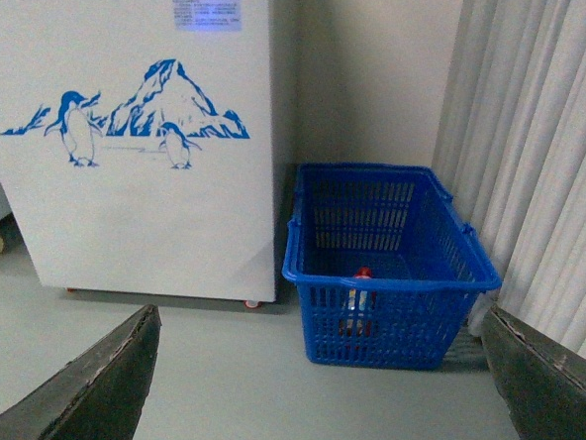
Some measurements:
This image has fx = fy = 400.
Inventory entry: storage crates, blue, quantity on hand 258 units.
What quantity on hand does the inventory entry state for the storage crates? 258 units.
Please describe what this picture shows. A blue lattice crate with a small red object inside stands on a grey floor beside a large white cabinet-like unit decorated with blue drawings of penguins and mountains.
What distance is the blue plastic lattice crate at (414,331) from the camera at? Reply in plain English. It's 70 centimeters away.
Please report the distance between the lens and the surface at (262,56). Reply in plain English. The surface at (262,56) sits about 59 centimeters away.
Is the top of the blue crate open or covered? It is open.
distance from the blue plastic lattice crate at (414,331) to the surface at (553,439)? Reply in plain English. Around 66 centimeters, point to point.
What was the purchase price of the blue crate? The photo cannot show that.
